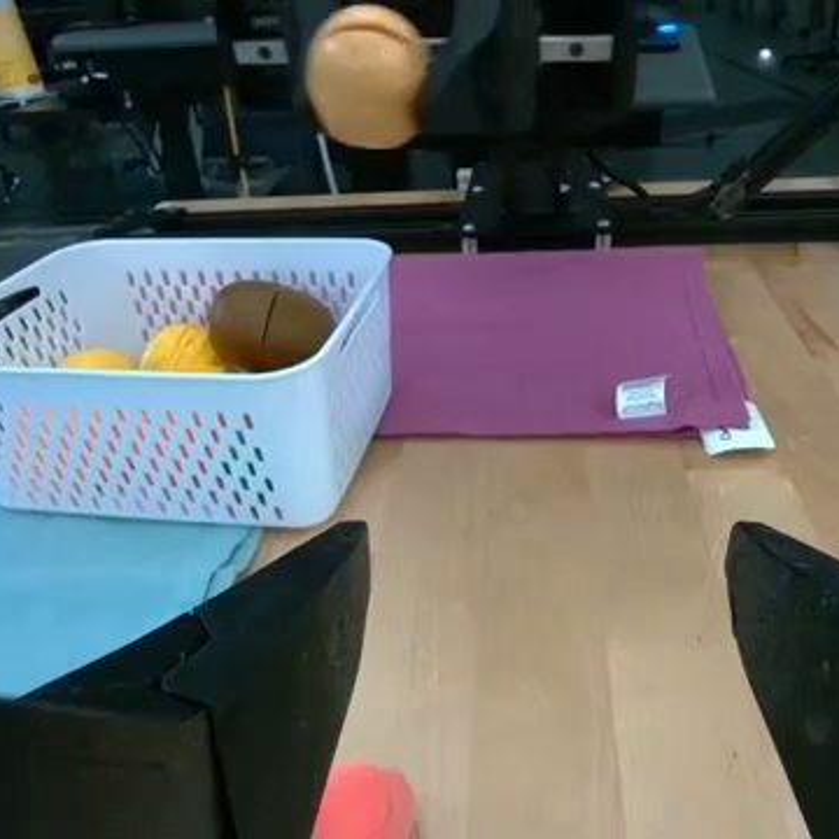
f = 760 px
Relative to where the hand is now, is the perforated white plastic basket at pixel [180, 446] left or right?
left
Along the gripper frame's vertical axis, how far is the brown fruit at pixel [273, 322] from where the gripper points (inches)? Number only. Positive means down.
1
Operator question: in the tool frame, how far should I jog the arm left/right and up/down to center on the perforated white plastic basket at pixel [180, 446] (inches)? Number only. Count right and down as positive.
(-5, 2)
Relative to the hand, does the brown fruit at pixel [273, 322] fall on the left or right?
left
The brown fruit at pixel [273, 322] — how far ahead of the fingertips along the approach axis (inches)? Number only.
11
